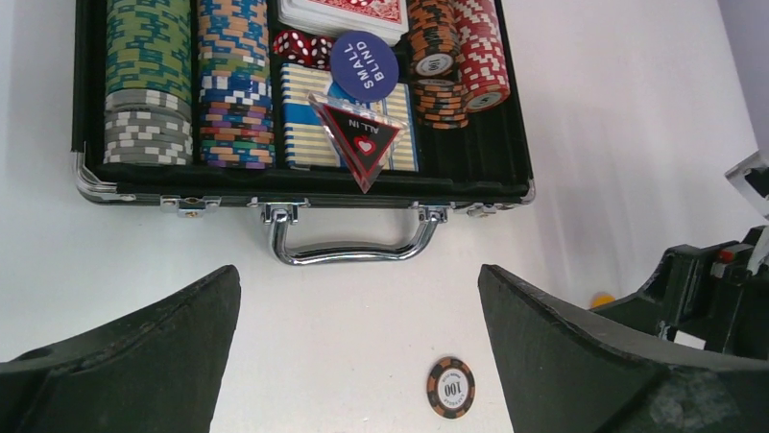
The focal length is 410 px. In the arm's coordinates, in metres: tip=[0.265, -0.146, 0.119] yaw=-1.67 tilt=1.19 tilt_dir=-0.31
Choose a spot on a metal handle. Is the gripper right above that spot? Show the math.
Metal handle: at (278, 212)
Going straight down, the gripper lands at: (275, 298)
Gap right in the picture ~ -0.009 m
Gap up in the picture ~ 0.044 m
Picture right, in the arm's axes = (cos(yaw), sin(yaw)) = (cos(-1.67), sin(-1.67)) = (-0.099, -0.995)
Picture up, in the arm's axes = (-sin(yaw), cos(yaw)) = (0.995, -0.099)
Move = gap right * picture right + gap up * picture up = -0.009 * (-0.099, -0.995) + 0.044 * (0.995, -0.099) = (0.045, 0.005) m
New position = tip + move = (0.265, -0.146) + (0.045, 0.005) = (0.310, -0.141) m
Length of the move = sqrt(0.045**2 + 0.005**2) = 0.045 m
Lined up (within 0.02 m)? 0.045 >= 0.02, so no
